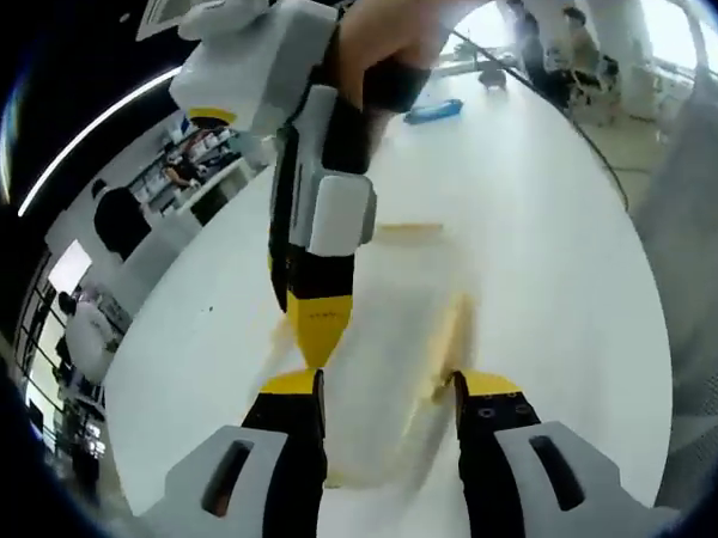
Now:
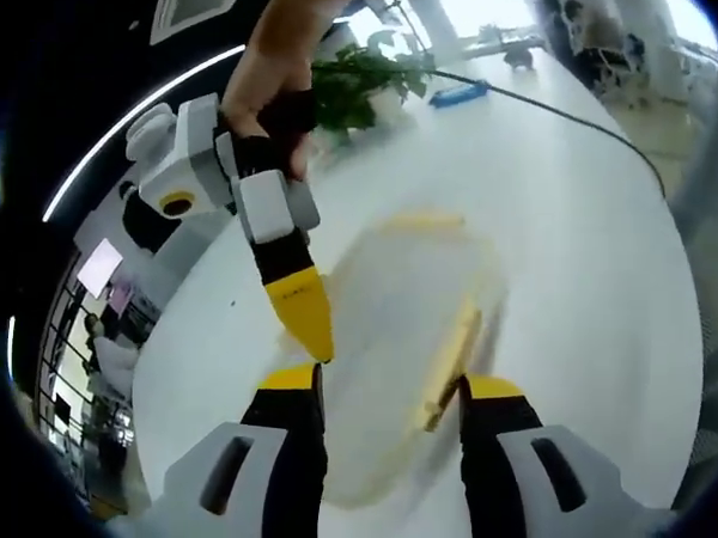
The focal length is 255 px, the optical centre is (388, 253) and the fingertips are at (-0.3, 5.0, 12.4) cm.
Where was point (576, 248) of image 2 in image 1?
[545, 252]
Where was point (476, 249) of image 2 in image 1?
[455, 254]
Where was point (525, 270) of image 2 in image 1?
[500, 273]
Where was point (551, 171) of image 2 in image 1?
[520, 184]
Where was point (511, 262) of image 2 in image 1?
[487, 265]
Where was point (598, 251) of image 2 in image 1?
[565, 255]
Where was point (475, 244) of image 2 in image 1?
[454, 249]
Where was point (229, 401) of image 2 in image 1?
[211, 409]
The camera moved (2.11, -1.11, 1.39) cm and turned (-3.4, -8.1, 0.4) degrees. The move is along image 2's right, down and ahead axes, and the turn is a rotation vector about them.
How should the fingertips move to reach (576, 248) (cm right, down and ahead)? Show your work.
Same point in image 1: (545, 252)
Lens distortion: too large to triangulate
Depth by eye ≈ 16.9 cm
Right of the camera ≈ 15.5 cm
Down from the camera ≈ -0.5 cm
From the fingertips = (right, down, depth) - fingertips = (15.5, -0.5, 16.9) - (-0.3, 5.0, 12.4) = (15.8, -5.5, 4.5) cm
Would closing now pinch that exact spot? no
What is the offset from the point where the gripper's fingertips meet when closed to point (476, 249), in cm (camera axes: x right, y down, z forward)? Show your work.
Same point in image 1: (455, 254)
Lens distortion: too large to triangulate
Depth by eye ≈ 22.4 cm
Right of the camera ≈ 8.1 cm
Down from the camera ≈ -0.4 cm
From the fingertips = (right, down, depth) - fingertips = (8.1, -0.4, 22.4) - (-0.3, 5.0, 12.4) = (8.4, -5.4, 10.0) cm
Would closing now pinch that exact spot? no
